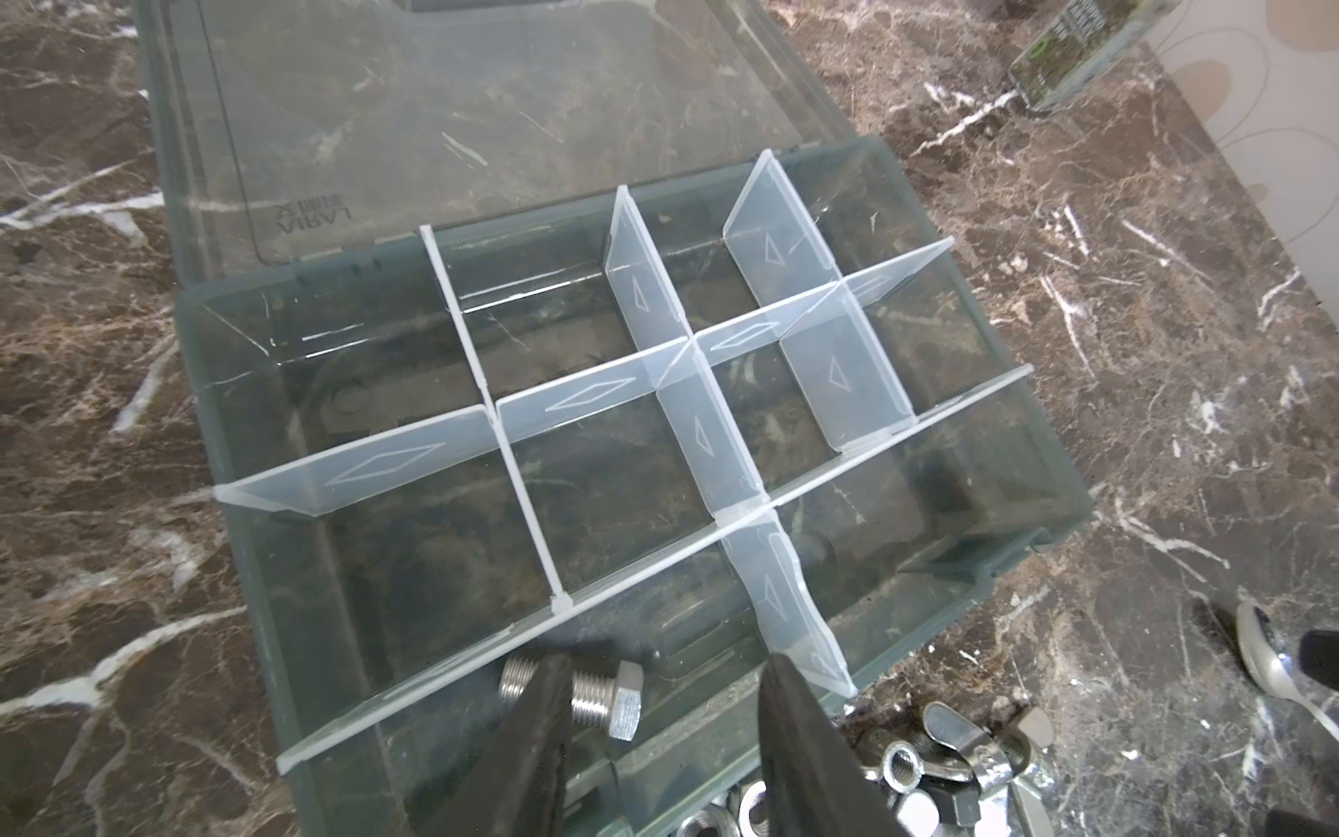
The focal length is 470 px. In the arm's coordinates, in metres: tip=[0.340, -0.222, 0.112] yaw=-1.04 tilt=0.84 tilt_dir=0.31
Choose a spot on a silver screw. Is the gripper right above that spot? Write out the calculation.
Silver screw: at (607, 699)
Going straight down, the gripper lands at: (600, 645)
Offset right in the image: about 0.001 m
Offset up in the image: about -0.014 m
Image right, in the arm's axes = (cos(yaw), sin(yaw)) = (cos(-1.04), sin(-1.04)) = (0.506, -0.862)
Image up, in the arm's axes = (-sin(yaw), cos(yaw)) = (0.862, 0.506)
Move = offset right * image right + offset up * image up = 0.001 * (0.506, -0.862) + (-0.014) * (0.862, 0.506) = (-0.012, -0.008) m
New position = tip + move = (0.340, -0.222) + (-0.012, -0.008) = (0.328, -0.230) m
Distance to move = sqrt((-0.012)^2 + (-0.008)^2) = 0.014 m
Lined up (within 0.02 m)? 0.014 < 0.02, so yes
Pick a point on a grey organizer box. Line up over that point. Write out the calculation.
Grey organizer box: at (667, 431)
Going straight down, the gripper lands at: (600, 645)
Offset right in the image: about 0.028 m
Offset up in the image: about 0.085 m
Image right, in the arm's axes = (cos(yaw), sin(yaw)) = (cos(-1.04), sin(-1.04)) = (0.506, -0.862)
Image up, in the arm's axes = (-sin(yaw), cos(yaw)) = (0.862, 0.506)
Move = offset right * image right + offset up * image up = 0.028 * (0.506, -0.862) + 0.085 * (0.862, 0.506) = (0.087, 0.019) m
New position = tip + move = (0.340, -0.222) + (0.087, 0.019) = (0.427, -0.203) m
Distance to move = sqrt(0.087^2 + 0.019^2) = 0.089 m
Lined up to begin with (within 0.02 m)? 0.089 >= 0.02, so no
